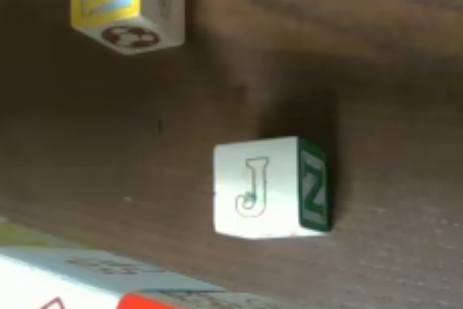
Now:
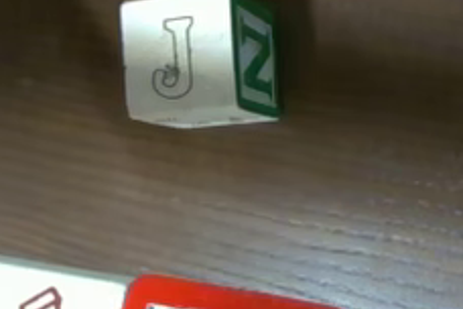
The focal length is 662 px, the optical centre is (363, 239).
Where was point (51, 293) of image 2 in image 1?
moved
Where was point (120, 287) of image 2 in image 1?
moved
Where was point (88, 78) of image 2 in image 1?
[178, 198]
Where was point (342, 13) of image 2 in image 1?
[379, 154]
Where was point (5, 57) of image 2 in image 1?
[113, 180]
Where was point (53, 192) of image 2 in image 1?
hidden
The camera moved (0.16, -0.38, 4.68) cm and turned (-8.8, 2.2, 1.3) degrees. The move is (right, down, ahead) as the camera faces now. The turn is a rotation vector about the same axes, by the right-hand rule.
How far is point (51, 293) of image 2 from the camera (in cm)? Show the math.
Match in image 1: it moved, so can't triangulate
Depth by eye: about 9.1 cm
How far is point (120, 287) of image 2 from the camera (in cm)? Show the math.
Match in image 1: it moved, so can't triangulate
Depth by eye: about 8.8 cm
